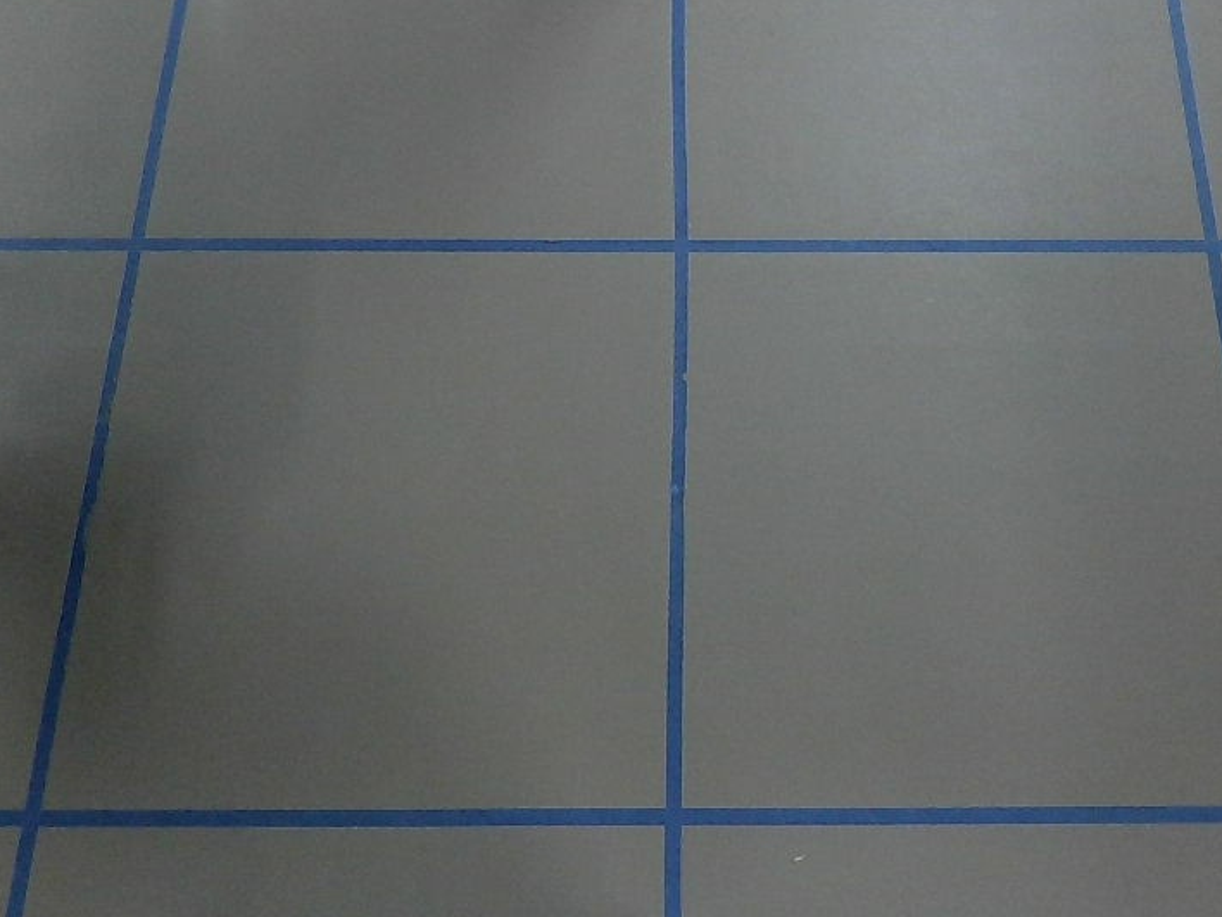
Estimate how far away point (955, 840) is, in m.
0.755
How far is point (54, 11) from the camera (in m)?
0.973
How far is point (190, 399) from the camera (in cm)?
85.6
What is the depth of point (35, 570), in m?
0.809
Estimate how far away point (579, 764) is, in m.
0.765
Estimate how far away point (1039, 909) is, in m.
0.742
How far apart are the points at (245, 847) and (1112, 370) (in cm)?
66.2
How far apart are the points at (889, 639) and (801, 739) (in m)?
0.087
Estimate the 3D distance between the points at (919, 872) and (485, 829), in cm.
27.2
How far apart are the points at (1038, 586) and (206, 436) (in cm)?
58.6
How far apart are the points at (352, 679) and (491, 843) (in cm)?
13.9
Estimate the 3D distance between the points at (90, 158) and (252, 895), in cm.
55.6
